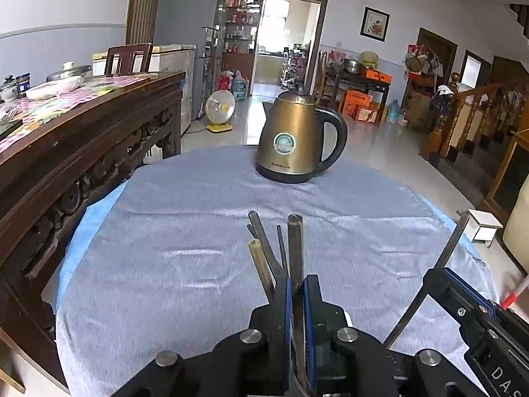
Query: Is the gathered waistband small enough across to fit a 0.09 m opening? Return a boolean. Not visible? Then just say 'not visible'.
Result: not visible
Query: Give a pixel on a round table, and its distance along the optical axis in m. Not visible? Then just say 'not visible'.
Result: (161, 228), 0.442 m
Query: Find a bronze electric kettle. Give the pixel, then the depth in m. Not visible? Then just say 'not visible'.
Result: (297, 143), 0.605 m
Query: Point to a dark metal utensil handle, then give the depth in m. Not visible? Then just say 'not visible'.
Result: (294, 246), 0.112 m
